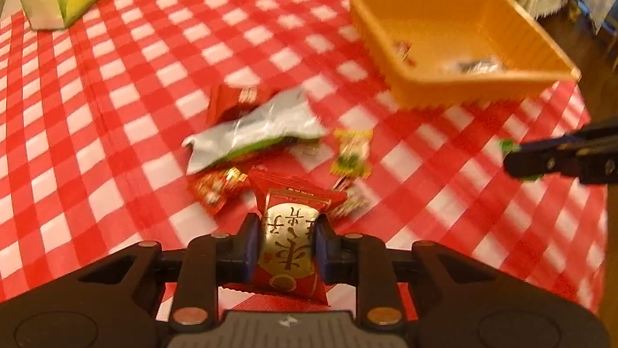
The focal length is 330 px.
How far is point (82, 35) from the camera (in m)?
0.38
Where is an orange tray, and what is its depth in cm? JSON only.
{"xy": [450, 20], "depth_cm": 42.5}
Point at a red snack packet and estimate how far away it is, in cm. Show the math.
Pixel: (228, 102)
Edges: (208, 107), (271, 89)
Span in the image = √((271 − 208)² + (107 − 89)²) = 66 px
Real span ≈ 5.8 cm
Distance from the camera = focal length × real span / span in the image = 330 × 5.8 / 66 = 29.0 cm
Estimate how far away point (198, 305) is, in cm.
6.3
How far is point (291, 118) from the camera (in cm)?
27.0
